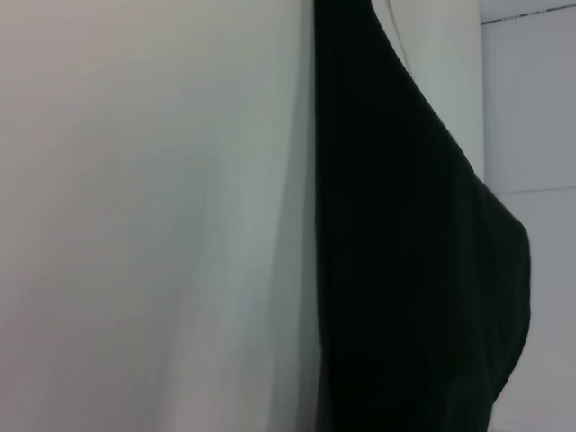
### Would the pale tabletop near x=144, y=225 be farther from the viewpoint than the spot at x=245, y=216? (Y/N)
N

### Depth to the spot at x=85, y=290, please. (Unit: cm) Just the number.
11.2

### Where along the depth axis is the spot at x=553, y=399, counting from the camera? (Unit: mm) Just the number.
764

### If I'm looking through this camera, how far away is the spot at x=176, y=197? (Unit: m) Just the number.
0.142

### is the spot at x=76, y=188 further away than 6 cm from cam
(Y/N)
Y

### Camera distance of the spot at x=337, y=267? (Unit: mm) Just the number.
248

